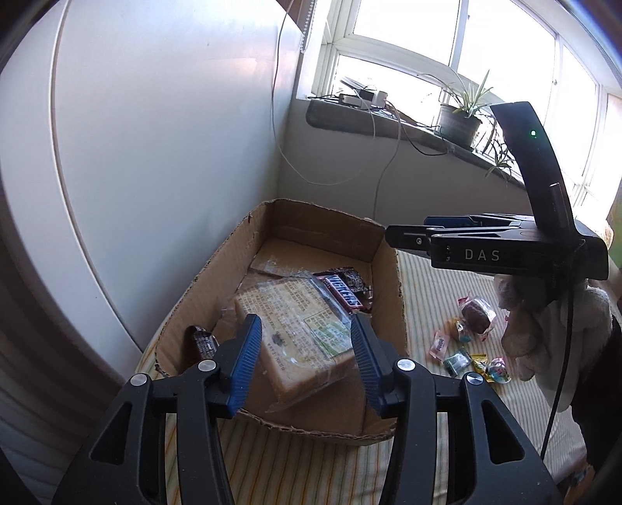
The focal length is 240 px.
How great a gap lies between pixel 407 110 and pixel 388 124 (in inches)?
32.99

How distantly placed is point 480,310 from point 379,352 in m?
0.266

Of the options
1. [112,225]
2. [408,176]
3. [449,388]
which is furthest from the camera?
[408,176]

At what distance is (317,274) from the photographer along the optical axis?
0.275 metres

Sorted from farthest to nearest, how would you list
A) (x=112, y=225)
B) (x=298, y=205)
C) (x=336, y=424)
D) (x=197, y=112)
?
1. (x=298, y=205)
2. (x=197, y=112)
3. (x=336, y=424)
4. (x=112, y=225)

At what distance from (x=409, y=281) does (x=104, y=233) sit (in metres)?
0.354

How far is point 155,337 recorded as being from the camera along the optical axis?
0.197 metres

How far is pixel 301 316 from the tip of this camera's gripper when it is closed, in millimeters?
64

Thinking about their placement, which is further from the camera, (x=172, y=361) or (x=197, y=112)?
(x=197, y=112)

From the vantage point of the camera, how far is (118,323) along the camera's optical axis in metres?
0.145

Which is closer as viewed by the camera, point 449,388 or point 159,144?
point 449,388

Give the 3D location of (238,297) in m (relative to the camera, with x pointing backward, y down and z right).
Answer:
(-0.208, 0.036, -0.061)

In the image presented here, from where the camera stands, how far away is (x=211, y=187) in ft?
0.942

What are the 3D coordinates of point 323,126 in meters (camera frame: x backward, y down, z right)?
(-0.573, -0.355, 0.046)

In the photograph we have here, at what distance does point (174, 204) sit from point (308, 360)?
0.632ft

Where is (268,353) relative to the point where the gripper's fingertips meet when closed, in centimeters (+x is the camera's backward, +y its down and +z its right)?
(-3.6, 3.6, -2.8)

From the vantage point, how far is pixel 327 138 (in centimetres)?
59.3

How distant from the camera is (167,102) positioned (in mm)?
144

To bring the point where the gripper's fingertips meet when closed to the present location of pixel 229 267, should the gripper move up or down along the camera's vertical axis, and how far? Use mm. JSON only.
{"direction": "up", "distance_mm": 26}

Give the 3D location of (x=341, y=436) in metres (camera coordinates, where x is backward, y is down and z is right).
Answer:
(-0.104, 0.099, 0.019)

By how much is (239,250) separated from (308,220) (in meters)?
0.111

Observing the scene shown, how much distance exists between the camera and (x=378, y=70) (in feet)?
3.217

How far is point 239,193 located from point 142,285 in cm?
25.8

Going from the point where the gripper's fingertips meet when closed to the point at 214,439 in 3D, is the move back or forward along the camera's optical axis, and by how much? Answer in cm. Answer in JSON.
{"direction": "back", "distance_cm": 8.4}

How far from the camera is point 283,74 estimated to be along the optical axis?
1.332 ft

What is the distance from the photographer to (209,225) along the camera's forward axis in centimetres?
31.0

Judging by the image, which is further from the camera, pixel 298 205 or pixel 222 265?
pixel 298 205
